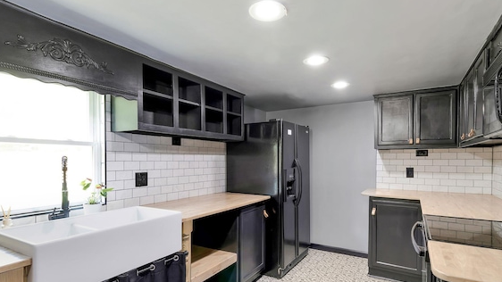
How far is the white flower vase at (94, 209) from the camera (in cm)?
193.8
